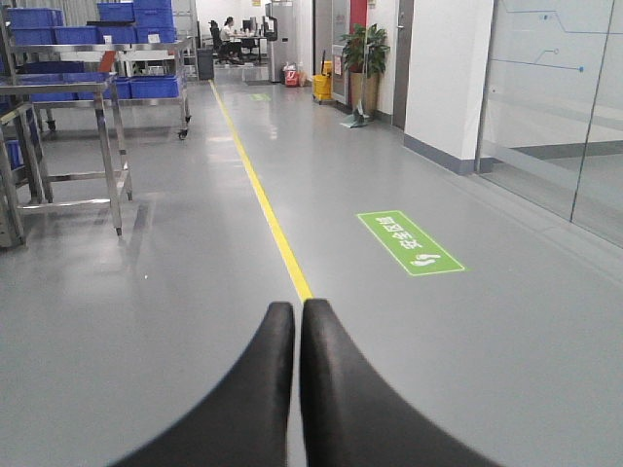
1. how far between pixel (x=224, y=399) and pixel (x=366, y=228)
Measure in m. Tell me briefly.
Approximately 2.52 m.
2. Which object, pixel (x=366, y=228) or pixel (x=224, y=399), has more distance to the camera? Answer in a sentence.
It's pixel (x=366, y=228).
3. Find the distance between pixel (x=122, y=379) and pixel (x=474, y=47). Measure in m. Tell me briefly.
About 2.84 m, straight-line.
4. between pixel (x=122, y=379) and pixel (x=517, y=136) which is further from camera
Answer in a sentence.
That's pixel (x=517, y=136).
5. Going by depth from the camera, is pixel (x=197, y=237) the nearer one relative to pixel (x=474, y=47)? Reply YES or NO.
YES.
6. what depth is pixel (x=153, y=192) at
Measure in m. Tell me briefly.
Roughly 3.13 m.
